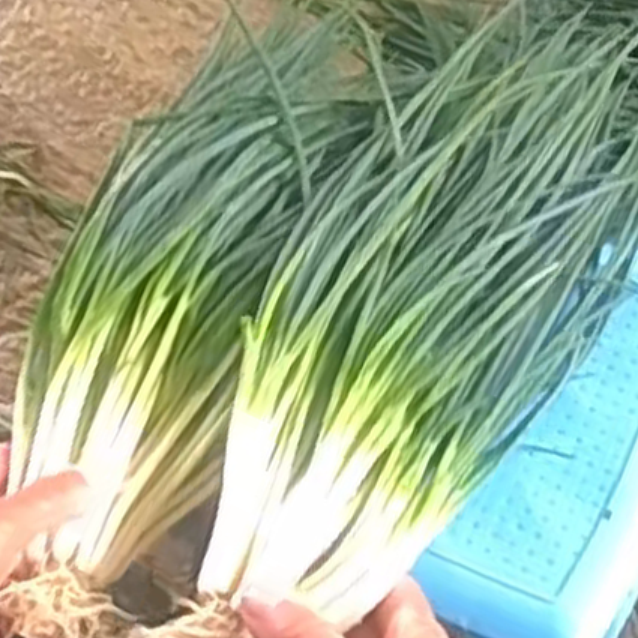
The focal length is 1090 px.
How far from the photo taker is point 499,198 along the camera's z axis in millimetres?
532

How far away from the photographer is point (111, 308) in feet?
1.598

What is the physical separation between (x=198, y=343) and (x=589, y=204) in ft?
0.664

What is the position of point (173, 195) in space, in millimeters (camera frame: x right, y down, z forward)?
(-70, -59, 519)

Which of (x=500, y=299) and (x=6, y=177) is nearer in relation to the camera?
(x=500, y=299)

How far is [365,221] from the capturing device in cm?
50.6

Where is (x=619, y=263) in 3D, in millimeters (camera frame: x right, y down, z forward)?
(146, -28, 540)

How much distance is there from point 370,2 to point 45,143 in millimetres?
310

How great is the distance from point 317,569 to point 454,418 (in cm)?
8.7

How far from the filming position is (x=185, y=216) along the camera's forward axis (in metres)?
0.505

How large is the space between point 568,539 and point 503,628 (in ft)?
0.153

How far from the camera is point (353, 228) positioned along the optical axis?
1.653 ft

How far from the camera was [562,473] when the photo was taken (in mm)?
495

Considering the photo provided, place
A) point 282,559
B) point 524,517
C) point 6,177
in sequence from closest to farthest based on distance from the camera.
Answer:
point 282,559 → point 524,517 → point 6,177

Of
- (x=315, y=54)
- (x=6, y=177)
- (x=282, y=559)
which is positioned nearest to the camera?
(x=282, y=559)

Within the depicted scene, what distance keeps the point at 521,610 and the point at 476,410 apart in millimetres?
83

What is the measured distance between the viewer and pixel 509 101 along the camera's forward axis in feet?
1.873

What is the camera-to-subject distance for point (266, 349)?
468mm

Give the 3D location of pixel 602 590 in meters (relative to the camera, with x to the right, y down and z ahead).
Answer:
(0.117, 0.112, 0.471)

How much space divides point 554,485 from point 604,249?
0.400 feet

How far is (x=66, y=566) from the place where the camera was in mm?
455

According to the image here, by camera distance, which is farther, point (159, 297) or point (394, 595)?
point (159, 297)

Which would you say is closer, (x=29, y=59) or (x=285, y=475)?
(x=285, y=475)
